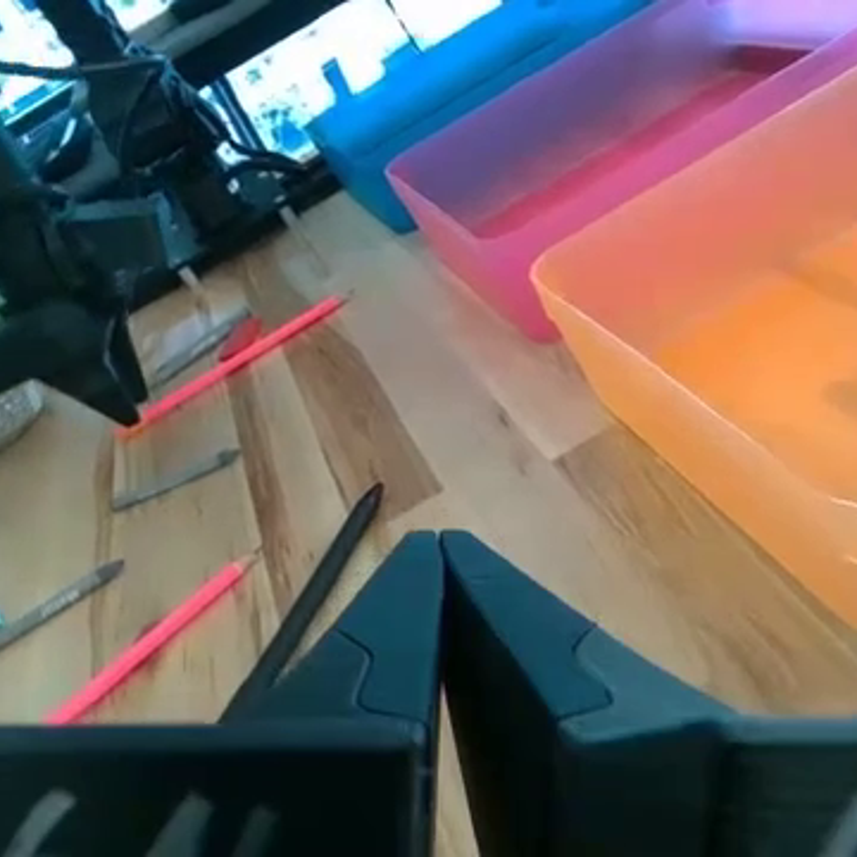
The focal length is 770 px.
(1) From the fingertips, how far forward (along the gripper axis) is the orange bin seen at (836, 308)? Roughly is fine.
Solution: 0.22m
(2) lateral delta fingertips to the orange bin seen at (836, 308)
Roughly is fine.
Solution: right 0.18m
